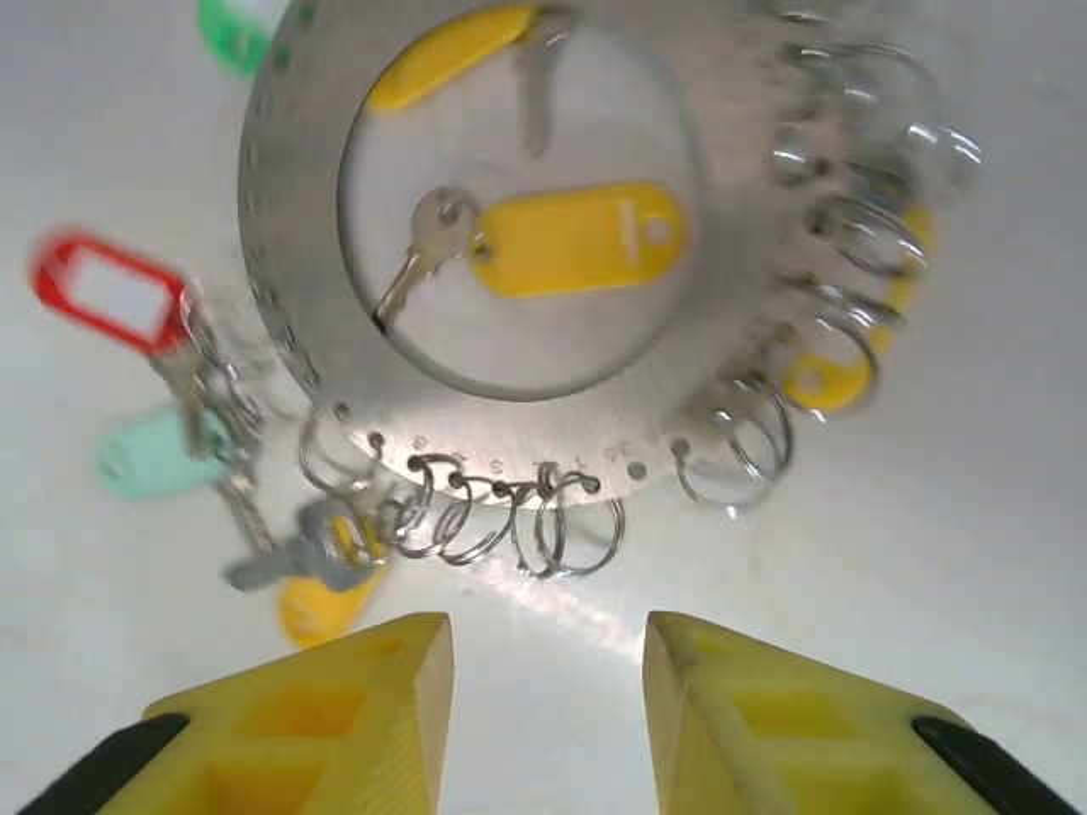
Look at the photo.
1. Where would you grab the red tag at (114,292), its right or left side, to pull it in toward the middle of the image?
Right
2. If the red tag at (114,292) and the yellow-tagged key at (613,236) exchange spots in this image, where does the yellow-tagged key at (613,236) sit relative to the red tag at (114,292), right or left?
Left
